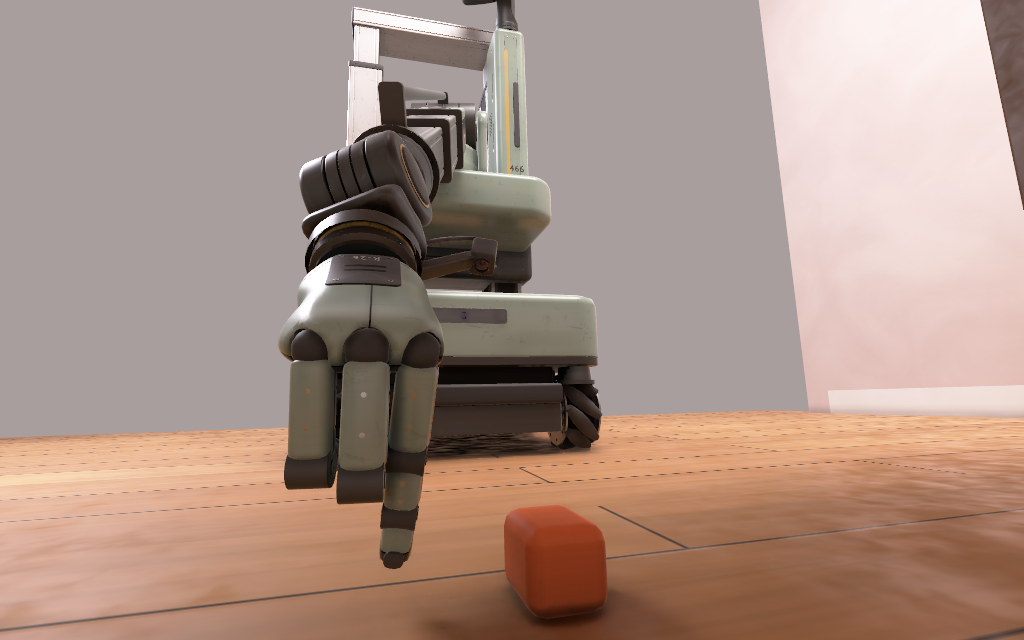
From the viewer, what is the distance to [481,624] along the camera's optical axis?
189 millimetres

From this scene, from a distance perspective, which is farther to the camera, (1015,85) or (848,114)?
(848,114)

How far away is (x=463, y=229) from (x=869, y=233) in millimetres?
1610

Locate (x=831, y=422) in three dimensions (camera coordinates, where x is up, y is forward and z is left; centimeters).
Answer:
(-28.8, 135.8, -89.8)

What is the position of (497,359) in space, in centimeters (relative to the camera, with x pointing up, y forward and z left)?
(-6.2, 75.6, 2.3)

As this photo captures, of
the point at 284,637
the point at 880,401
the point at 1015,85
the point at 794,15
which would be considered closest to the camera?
the point at 284,637

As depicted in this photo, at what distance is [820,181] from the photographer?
6.501ft

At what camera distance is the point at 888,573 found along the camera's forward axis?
0.756 feet

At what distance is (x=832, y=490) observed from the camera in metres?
0.427

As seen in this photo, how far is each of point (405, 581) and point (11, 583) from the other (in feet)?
0.670

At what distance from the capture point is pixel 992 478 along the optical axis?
0.464m

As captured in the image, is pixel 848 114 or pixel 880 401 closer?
pixel 880 401

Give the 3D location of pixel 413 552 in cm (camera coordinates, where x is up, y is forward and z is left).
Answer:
(-13.5, 28.1, 5.7)

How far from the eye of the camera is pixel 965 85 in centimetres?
148.9

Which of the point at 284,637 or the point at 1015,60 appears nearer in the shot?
the point at 284,637

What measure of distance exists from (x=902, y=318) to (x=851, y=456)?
53.57 inches

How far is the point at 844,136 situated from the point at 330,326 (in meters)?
2.292

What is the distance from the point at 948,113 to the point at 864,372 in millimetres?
890

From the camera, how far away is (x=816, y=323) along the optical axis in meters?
1.988

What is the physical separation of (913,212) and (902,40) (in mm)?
608

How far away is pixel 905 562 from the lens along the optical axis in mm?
244

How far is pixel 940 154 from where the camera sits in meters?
1.553

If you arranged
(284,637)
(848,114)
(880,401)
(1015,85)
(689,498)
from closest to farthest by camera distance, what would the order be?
(284,637) < (689,498) < (1015,85) < (880,401) < (848,114)
